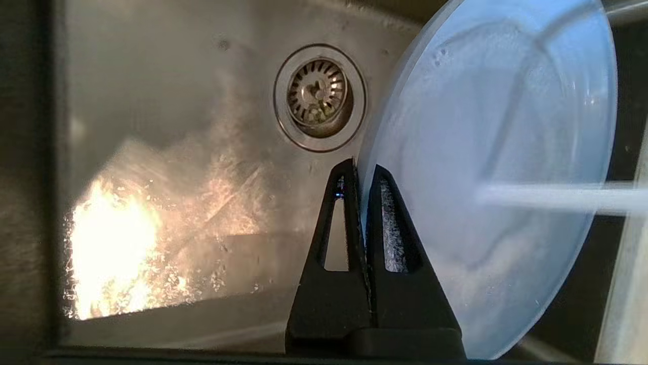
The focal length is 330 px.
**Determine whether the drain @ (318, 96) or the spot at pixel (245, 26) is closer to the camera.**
spot at pixel (245, 26)

